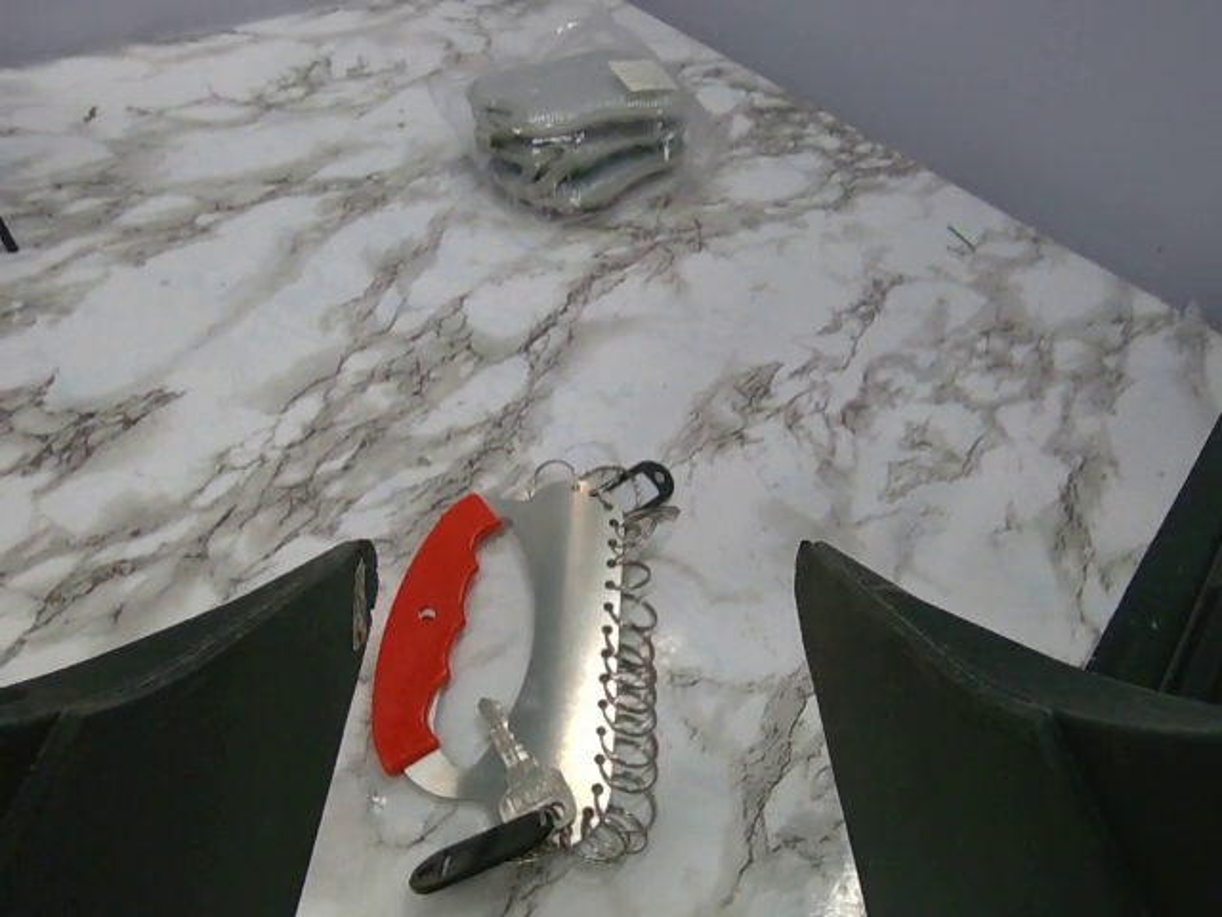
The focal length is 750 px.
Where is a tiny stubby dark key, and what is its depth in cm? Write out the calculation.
Location: (506, 841)
Opposite edges: (408, 883), (554, 821)
Apparent size = √((554 − 408)² + (883 − 821)²) = 159 px
Actual size ≈ 4.9 cm
Distance = focal length × actual size / apparent size = 750 × 4.9 / 159 = 23.1 cm
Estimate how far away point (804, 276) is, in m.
0.48
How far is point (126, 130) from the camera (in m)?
0.46
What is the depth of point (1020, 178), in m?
0.60
